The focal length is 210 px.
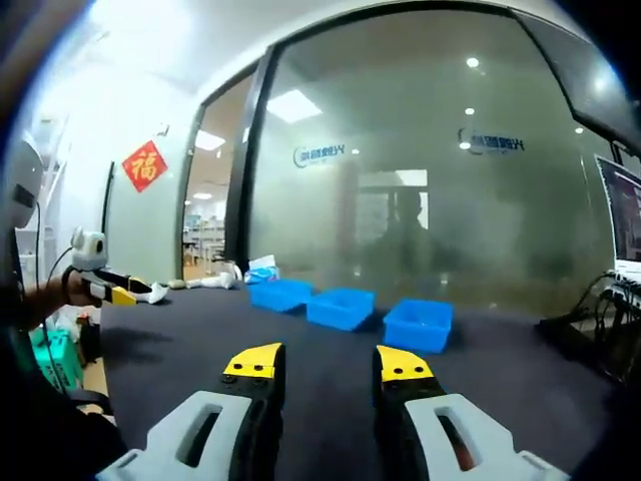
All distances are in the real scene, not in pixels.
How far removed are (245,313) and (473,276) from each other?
0.634 meters

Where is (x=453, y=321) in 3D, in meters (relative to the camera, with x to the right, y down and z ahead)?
(0.309, 0.184, 0.447)

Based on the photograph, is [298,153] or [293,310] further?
[298,153]

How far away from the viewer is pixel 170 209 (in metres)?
1.388

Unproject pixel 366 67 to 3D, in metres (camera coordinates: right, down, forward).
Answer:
(0.155, -0.782, 0.664)

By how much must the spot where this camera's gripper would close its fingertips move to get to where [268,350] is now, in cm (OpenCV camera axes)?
(-4.2, -0.4, -3.3)

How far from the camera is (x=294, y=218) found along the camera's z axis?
848 millimetres

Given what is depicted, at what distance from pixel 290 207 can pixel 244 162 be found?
0.386 meters

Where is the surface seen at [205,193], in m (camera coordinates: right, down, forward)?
(-1.060, -0.459, 1.543)

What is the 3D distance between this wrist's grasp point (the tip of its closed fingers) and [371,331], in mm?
322

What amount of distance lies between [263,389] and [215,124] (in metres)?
1.945

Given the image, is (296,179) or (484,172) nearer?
(484,172)

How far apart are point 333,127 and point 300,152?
175mm

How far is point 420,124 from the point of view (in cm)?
58.5

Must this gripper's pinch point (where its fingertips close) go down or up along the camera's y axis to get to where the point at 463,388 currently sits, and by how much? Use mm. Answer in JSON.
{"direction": "down", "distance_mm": 130}

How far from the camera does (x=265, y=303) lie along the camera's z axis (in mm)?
516

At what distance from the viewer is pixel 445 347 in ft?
1.045

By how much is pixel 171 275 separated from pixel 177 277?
0.199 feet

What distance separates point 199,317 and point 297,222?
21.21 inches

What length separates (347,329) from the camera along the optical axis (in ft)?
1.347

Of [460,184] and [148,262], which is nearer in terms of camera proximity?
[460,184]

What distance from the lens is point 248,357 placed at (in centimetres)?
8.6

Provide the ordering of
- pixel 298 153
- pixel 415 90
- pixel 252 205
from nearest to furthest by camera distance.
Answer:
pixel 415 90, pixel 298 153, pixel 252 205

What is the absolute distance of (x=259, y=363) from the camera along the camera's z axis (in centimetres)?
8.2

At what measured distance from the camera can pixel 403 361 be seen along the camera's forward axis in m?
0.085

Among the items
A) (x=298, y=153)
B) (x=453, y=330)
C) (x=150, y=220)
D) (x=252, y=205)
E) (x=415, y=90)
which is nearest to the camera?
(x=453, y=330)

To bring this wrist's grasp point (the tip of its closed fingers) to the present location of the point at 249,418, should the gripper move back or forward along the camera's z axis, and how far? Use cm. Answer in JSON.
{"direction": "back", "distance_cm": 8.0}
